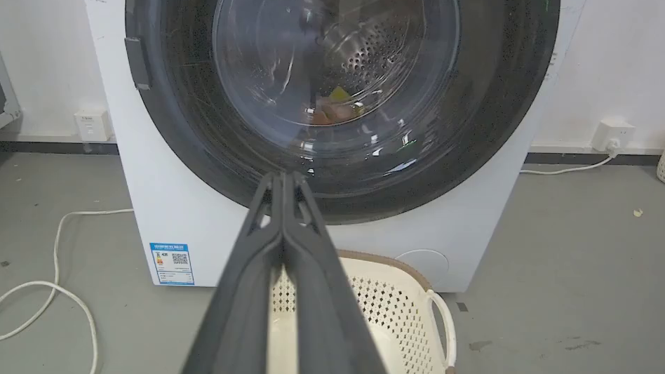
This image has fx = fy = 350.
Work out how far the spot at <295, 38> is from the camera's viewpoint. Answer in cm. 45.0 cm
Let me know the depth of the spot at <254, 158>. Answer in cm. 48.8 cm
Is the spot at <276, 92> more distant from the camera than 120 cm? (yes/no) no
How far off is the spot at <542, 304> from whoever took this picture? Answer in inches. 30.2 in
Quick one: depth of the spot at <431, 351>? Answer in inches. 20.5 in
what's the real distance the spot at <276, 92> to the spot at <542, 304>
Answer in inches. 27.3 in
